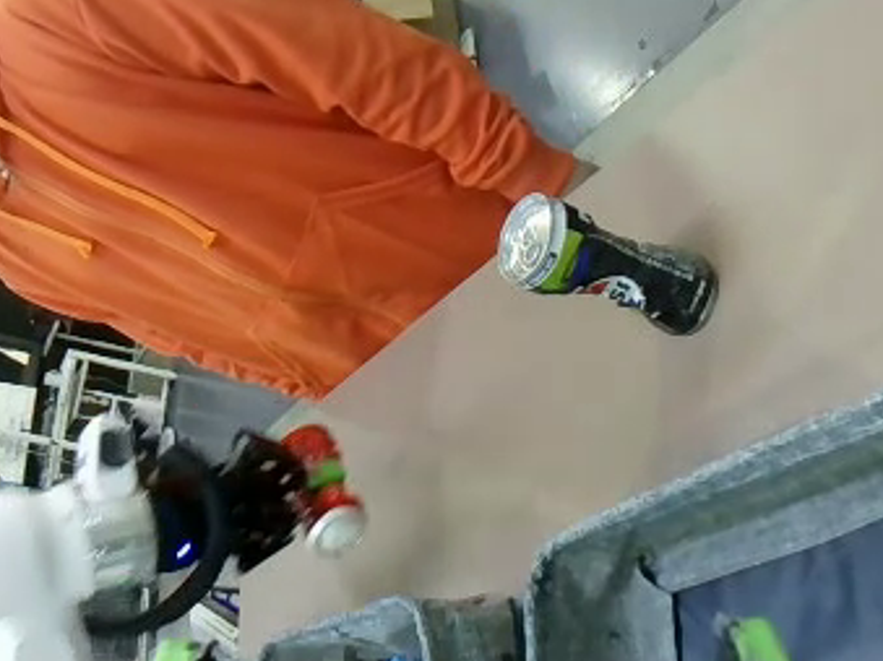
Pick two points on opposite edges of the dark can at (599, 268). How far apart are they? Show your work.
Physical size: about 14.0 cm
Endpoints: (503, 229), (708, 313)
Size in the image = sqrt((708 - 503)^2 + (313 - 229)^2) = 222 px
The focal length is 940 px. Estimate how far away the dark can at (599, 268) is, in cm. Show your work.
Depth = focal length * physical size / size in the image = 940 * 14.0 / 222 = 59.3 cm
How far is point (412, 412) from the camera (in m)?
0.904
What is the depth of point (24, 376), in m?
5.951
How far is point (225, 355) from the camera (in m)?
1.109
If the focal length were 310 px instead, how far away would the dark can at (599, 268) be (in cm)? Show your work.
Depth = focal length * physical size / size in the image = 310 * 14.0 / 222 = 19.5 cm
